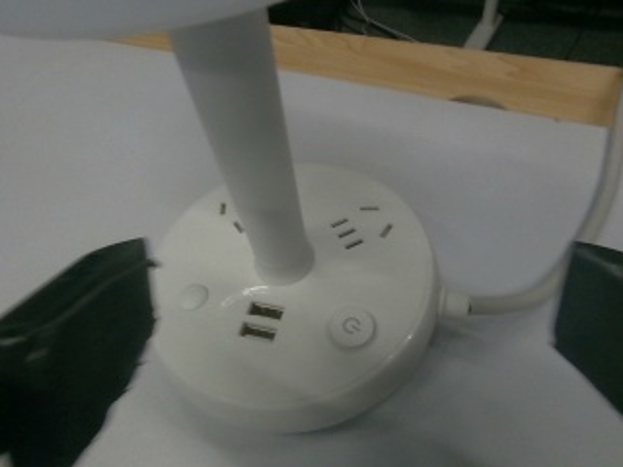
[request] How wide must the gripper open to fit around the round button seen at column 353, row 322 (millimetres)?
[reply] 15 millimetres
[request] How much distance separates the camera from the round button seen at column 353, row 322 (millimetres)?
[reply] 147 millimetres
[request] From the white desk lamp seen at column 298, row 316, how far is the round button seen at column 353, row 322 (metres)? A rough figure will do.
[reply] 0.02 metres
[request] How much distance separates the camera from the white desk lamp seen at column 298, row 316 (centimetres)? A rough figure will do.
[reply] 15 centimetres
